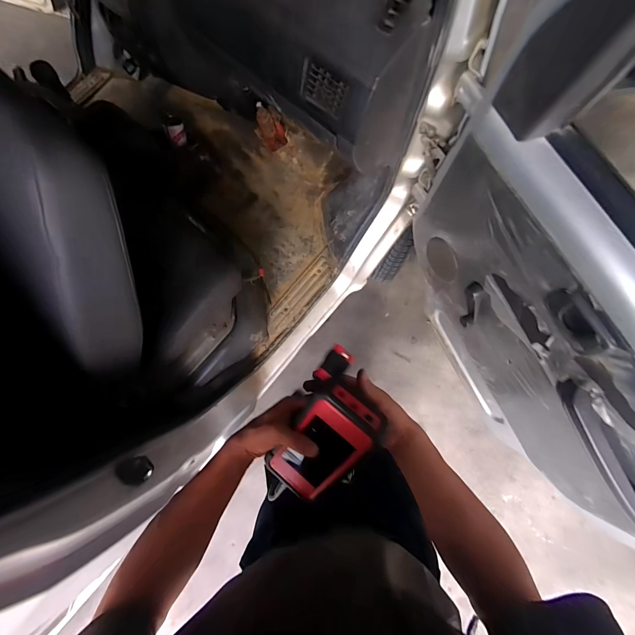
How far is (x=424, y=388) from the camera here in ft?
4.890

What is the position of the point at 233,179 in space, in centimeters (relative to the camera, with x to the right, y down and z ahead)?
(-32.5, -53.3, 116.4)

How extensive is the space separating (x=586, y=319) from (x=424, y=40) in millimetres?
481

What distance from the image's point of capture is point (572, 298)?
18.22 inches

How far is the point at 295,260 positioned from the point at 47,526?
35.46 inches

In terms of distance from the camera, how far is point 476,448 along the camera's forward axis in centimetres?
145.0

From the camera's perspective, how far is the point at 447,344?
38.60 inches

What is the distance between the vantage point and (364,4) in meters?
0.439

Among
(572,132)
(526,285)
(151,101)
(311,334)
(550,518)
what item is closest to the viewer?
(572,132)

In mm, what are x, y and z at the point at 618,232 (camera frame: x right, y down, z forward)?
(395, -111, 396)

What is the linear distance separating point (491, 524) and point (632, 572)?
5.575 feet

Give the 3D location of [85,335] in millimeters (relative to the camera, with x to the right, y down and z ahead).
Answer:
(-345, 26, 448)

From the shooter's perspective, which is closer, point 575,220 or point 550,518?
point 575,220

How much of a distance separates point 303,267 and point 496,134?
0.722m

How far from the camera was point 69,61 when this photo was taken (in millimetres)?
1418

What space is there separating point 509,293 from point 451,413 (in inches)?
41.58

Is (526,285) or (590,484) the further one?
(590,484)

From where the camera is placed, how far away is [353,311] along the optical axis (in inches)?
58.09

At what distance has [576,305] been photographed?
1.515ft

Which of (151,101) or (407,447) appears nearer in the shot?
(407,447)

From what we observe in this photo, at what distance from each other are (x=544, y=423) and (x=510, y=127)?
610mm

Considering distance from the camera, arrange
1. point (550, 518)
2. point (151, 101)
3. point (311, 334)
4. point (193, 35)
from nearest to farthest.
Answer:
point (193, 35) < point (311, 334) < point (151, 101) < point (550, 518)

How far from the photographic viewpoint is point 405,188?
0.854 meters
